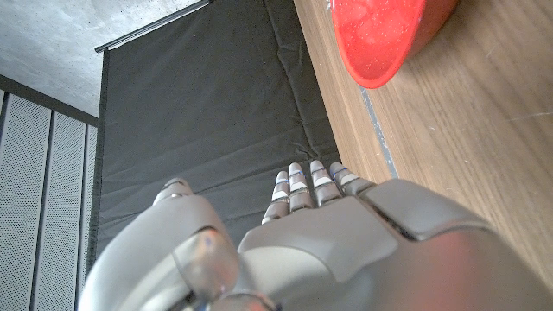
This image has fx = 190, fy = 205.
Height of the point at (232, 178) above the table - 336 mm
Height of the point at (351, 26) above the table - 41 mm
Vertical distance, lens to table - 143 mm
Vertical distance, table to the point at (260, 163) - 238 mm
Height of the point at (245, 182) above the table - 296 mm
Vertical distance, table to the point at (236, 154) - 311 mm
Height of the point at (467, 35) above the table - 0 mm
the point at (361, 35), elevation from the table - 34 mm
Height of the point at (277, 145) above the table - 173 mm
